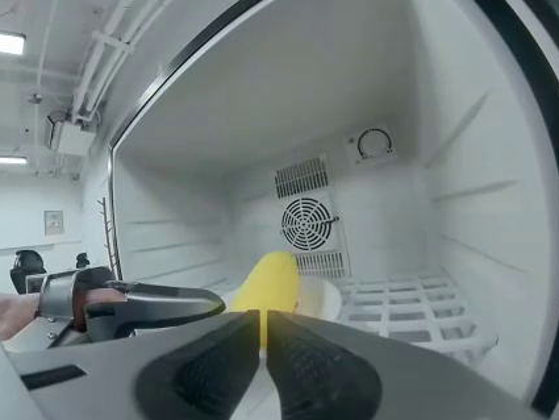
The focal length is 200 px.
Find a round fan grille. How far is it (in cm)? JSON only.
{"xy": [309, 224], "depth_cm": 29.5}
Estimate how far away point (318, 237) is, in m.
0.290
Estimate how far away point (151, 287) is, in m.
0.142
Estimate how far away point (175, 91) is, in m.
0.165
